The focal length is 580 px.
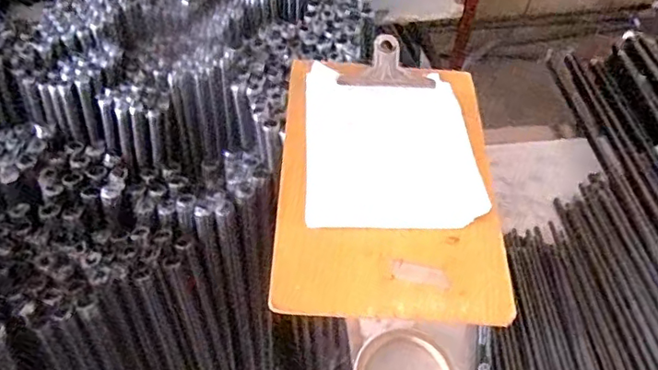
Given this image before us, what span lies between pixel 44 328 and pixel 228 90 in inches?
13.54

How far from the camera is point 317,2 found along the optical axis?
2.607 feet

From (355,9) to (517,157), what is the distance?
29.6 cm

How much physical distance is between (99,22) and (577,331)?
2.177 ft

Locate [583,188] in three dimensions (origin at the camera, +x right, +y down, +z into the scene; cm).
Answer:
(29.2, 0.4, 66.1)

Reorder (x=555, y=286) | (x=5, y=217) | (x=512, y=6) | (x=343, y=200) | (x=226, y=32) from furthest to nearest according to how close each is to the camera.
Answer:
(x=512, y=6)
(x=226, y=32)
(x=5, y=217)
(x=555, y=286)
(x=343, y=200)

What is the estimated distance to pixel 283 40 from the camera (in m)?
0.773

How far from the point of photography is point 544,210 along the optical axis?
2.150 ft

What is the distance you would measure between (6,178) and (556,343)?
2.095 ft

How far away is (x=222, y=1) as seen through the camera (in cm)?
78.8

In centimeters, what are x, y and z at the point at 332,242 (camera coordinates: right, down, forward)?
(0.3, 4.8, 48.3)

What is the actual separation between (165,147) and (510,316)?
48.1 centimetres

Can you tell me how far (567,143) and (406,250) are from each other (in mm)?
331

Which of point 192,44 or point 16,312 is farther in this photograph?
point 192,44

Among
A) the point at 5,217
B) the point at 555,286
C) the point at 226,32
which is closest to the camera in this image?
the point at 555,286

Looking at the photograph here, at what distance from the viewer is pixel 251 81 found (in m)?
0.728

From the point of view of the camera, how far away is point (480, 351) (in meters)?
0.533

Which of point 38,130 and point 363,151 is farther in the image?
point 38,130

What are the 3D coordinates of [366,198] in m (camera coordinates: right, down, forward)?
(0.033, 0.012, 0.513)

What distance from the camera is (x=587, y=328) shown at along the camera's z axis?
0.558 meters

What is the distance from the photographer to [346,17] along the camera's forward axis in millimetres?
780

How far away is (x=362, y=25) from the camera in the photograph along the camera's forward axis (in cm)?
77.6
